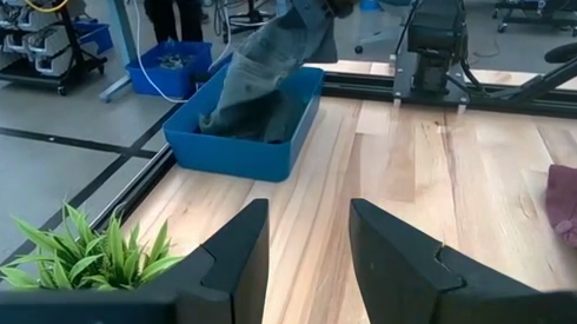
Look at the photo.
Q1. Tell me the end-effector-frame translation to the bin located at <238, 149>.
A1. left 6.3 centimetres, down 11.7 centimetres, forward 38.9 centimetres

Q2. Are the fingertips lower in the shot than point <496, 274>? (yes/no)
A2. no

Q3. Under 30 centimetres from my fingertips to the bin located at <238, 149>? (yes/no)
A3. no

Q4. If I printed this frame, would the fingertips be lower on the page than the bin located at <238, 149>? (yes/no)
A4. yes

